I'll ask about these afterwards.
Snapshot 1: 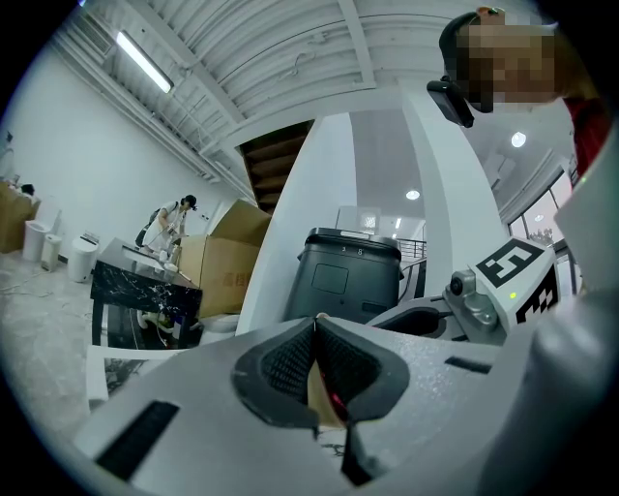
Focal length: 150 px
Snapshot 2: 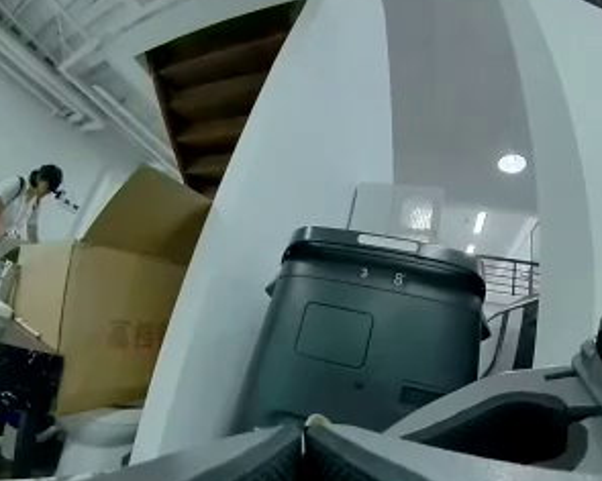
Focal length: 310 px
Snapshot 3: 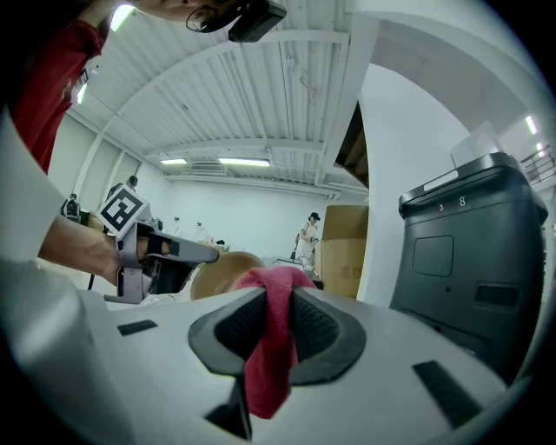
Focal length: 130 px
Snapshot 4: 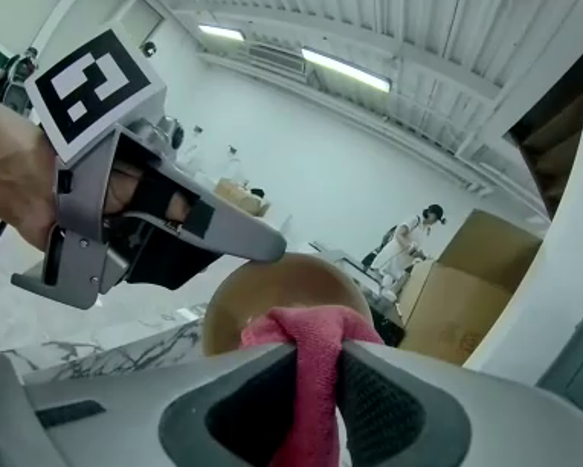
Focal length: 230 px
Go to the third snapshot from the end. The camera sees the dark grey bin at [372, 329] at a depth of sixty-four centimetres.
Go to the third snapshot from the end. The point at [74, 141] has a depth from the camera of two hundred eighty-nine centimetres.
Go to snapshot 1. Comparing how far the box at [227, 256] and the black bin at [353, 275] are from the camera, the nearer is the black bin.
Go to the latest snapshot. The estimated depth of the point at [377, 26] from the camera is one hundred eighty-three centimetres.
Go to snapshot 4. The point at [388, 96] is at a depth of two hundred eighty-four centimetres.
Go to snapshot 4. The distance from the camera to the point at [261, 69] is three hundred seventy-one centimetres.
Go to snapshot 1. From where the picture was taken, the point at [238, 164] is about two hundred thirty-four centimetres away.
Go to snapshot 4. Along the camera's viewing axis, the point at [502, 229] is fifty-seven centimetres out.
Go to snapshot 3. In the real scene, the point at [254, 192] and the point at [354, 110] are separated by three hundred twenty-nine centimetres, point to point.
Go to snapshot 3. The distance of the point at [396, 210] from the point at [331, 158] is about one hundred ninety-four centimetres.
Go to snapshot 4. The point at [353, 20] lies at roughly one hundred ninety-six centimetres from the camera.
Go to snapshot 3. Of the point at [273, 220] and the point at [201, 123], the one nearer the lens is the point at [201, 123].
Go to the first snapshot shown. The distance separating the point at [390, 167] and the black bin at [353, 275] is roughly three hundred forty-one centimetres.
